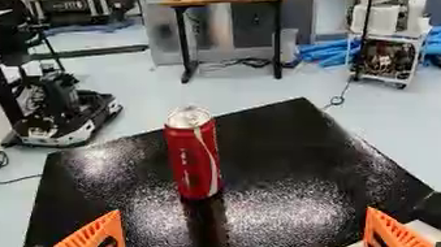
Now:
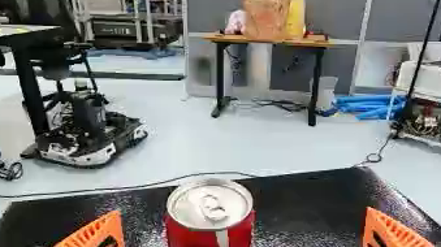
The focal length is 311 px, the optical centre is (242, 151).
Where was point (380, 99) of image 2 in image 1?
[338, 44]
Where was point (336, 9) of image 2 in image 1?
out of view
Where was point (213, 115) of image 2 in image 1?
[183, 80]
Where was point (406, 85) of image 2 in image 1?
[360, 28]
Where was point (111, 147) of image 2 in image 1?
[89, 124]
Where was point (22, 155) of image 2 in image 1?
[3, 144]
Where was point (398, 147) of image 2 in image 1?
[358, 88]
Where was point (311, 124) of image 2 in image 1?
[277, 77]
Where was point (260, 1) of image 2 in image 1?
out of view
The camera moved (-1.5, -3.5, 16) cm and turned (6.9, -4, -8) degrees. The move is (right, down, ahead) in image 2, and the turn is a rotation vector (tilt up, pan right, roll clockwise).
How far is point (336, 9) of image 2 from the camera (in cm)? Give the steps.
Same point in image 1: out of view, so can't triangulate
Estimated depth: about 277.7 cm
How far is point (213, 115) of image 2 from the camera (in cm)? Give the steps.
Same point in image 1: (183, 80)
Lens distortion: small
Without the rotation = (183, 80) rotated by (-6.9, 4, 8) degrees = (214, 113)
Shift in y = 113 - 115 = -2 px, too small to triangulate
Estimated depth: about 290.6 cm
